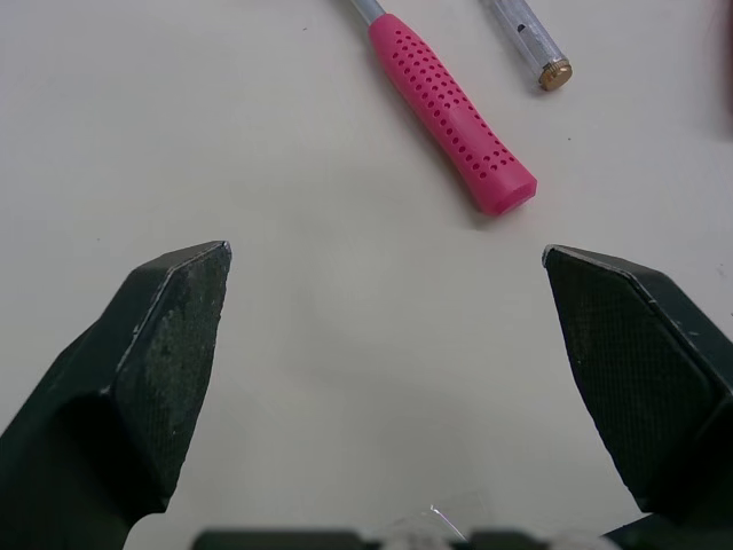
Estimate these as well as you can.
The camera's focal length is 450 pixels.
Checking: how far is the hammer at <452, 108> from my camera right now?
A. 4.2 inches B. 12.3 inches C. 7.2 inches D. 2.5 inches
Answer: C
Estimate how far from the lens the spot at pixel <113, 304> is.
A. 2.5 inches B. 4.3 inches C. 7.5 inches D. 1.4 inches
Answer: A
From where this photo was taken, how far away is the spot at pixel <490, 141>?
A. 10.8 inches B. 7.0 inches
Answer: B
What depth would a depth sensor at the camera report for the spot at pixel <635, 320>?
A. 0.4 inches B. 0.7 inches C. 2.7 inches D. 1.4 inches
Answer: C
